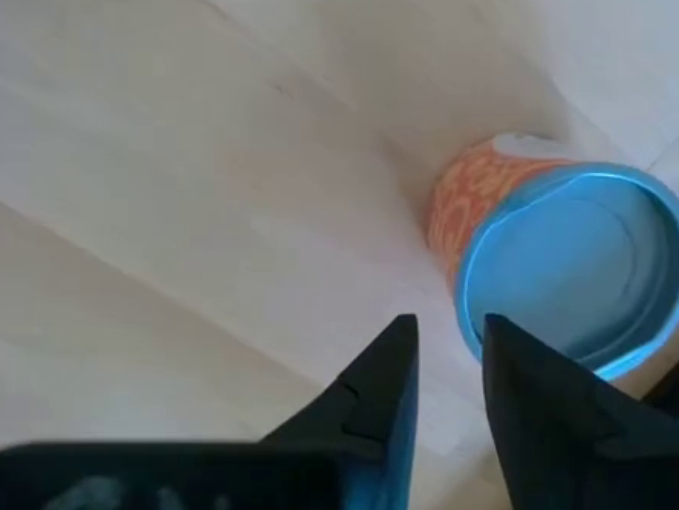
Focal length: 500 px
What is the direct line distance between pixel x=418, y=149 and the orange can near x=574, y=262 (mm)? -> About 66 millimetres, straight-line.
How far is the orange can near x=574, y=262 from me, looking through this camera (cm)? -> Roughly 12.2 centimetres from the viewpoint.
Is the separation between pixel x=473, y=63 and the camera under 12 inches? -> Yes.
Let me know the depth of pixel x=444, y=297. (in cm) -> About 18.4 centimetres from the camera.
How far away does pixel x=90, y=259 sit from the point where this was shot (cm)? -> That's 18.2 centimetres.
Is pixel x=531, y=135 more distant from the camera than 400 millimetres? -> No.
